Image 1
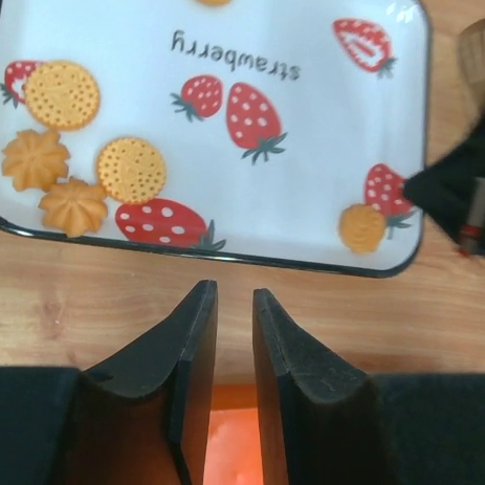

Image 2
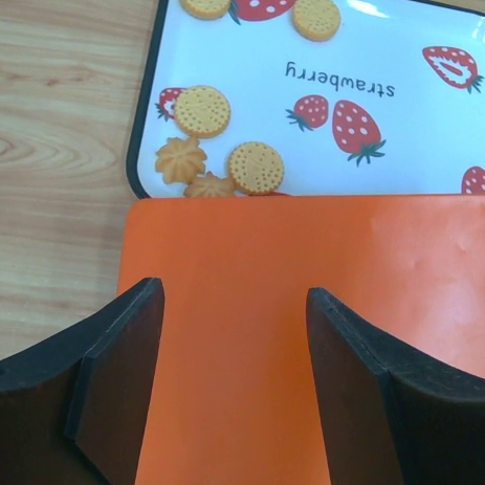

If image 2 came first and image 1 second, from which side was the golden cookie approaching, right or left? Right
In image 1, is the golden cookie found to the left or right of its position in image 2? Left
